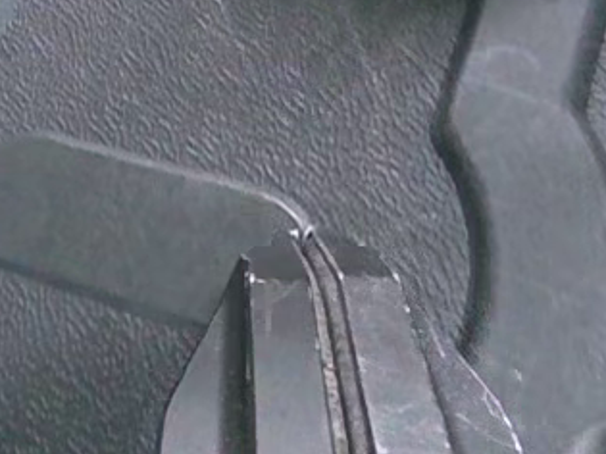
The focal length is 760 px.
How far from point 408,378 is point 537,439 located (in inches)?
2.04

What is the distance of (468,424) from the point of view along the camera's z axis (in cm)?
6.9

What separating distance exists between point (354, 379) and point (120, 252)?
0.247 ft

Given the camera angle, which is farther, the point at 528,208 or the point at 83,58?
the point at 83,58

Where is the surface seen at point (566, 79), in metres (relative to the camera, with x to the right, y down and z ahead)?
(0.047, -0.026, 0.140)

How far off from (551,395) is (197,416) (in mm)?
68

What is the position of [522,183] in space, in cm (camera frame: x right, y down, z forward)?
(3.7, -0.7, 13.3)

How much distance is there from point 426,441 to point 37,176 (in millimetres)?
106

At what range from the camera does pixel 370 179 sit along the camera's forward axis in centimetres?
13.8

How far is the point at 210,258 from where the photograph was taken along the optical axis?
0.133 m

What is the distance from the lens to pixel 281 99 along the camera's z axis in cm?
14.6

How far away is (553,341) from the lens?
0.120m

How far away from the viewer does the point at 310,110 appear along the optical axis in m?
0.145

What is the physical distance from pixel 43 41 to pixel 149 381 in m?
0.083

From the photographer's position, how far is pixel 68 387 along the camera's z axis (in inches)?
4.95

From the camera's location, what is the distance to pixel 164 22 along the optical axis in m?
0.158

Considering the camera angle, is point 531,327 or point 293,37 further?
point 293,37

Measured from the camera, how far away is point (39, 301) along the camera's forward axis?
0.134m

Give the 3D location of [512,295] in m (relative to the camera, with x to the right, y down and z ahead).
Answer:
(0.033, 0.011, 0.125)

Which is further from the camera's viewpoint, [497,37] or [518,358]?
[497,37]
